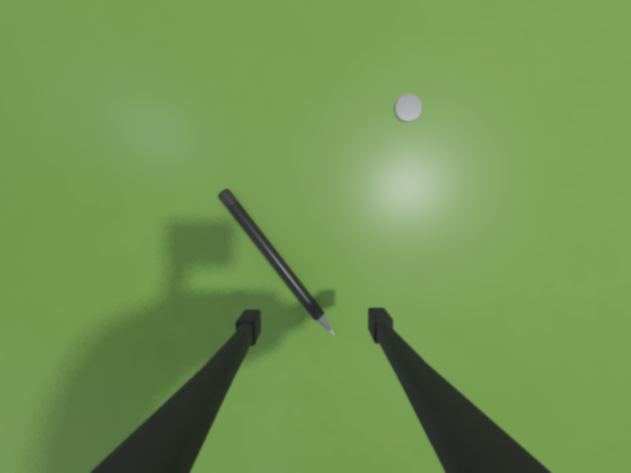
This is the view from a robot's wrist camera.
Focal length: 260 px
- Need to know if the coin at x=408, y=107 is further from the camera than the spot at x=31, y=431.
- No.
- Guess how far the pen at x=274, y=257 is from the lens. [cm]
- ~20.5 cm.
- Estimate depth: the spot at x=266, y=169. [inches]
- ~8.2 in.
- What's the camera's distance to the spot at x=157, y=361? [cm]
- ~22.7 cm.
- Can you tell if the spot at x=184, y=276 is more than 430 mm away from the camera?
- No.
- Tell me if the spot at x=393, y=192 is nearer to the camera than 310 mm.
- Yes.
